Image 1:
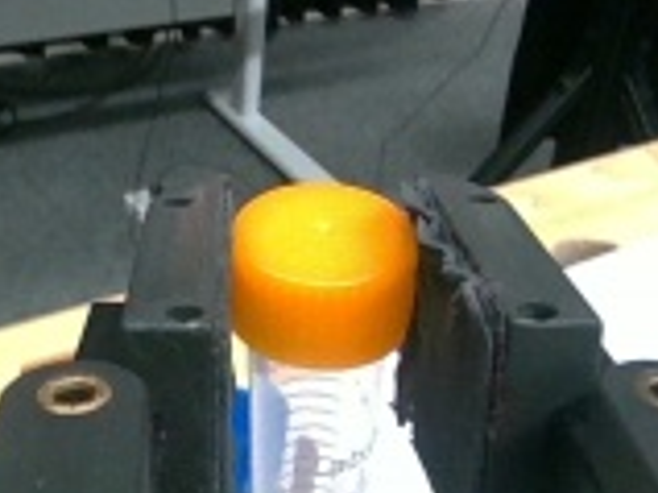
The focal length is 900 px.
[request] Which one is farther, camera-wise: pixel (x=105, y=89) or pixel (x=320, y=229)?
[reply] Pixel (x=105, y=89).
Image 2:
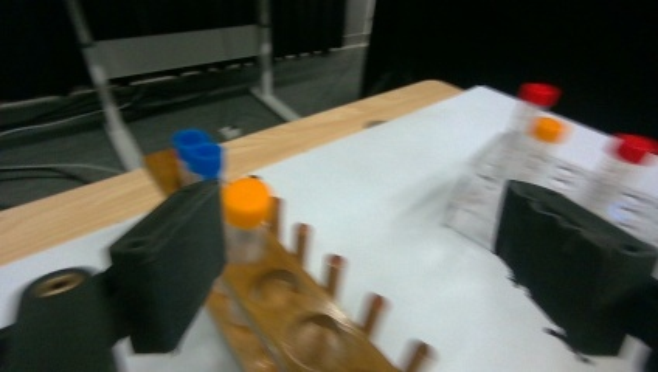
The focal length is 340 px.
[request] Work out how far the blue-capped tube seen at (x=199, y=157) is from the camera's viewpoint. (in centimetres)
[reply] About 16 cm.
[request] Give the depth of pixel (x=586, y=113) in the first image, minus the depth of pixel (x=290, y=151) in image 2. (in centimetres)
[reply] 116 cm.
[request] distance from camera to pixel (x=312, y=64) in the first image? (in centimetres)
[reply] About 228 cm.
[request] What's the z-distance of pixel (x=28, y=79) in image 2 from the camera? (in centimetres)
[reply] About 160 cm.
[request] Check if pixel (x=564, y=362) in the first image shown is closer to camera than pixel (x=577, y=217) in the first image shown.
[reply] Yes.
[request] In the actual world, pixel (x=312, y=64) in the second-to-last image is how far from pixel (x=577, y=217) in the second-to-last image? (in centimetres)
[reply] About 181 cm.
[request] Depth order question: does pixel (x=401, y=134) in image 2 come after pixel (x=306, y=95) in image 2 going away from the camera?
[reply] No.
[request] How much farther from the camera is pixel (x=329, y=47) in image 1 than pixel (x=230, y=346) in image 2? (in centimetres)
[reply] 219 cm.
